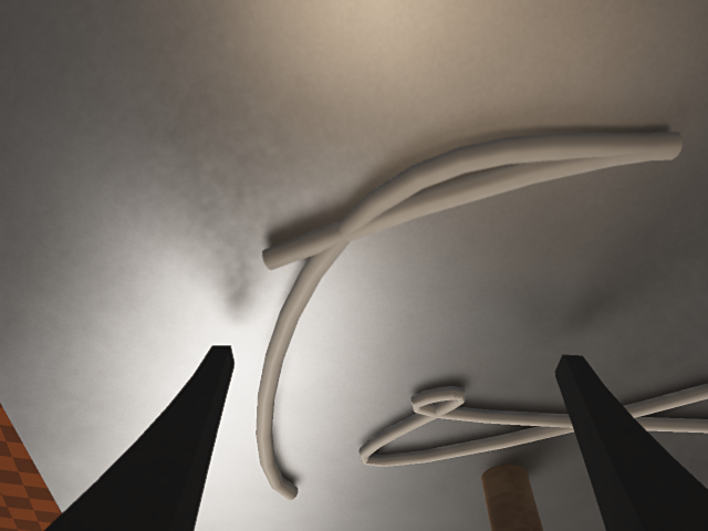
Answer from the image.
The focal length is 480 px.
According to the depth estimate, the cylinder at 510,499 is 16.0 cm from the camera.
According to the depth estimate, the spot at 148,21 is 8.5 cm from the camera.
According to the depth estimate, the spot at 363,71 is 8.9 cm from the camera.
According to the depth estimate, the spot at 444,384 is 14.3 cm from the camera.
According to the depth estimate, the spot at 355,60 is 8.8 cm from the camera.
